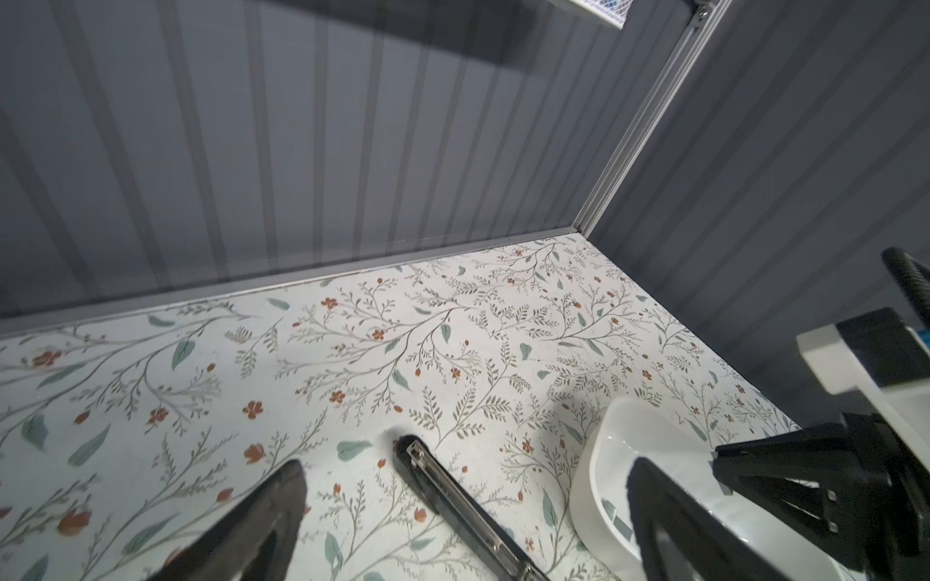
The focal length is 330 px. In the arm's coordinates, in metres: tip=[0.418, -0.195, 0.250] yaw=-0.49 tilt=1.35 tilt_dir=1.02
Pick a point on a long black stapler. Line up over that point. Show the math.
Long black stapler: pixel (453, 507)
Where the gripper would land: below the image
Error right in the image ≈ 0.050 m
Error up in the image ≈ 0.064 m
Image right, in the arm's axes = (cos(yaw), sin(yaw)) = (cos(-0.49), sin(-0.49)) = (0.882, -0.471)
Image up, in the arm's axes = (-sin(yaw), cos(yaw)) = (0.471, 0.882)
Move = error right × image right + error up × image up = 0.050 × (0.882, -0.471) + 0.064 × (0.471, 0.882) = (0.074, 0.033) m
New position = tip + move = (0.418, -0.195) + (0.074, 0.033) = (0.492, -0.162) m
Length of the move = √(0.074² + 0.033²) = 0.081 m
Lined up already (within 0.02 m)? 0.081 ≥ 0.02, so no
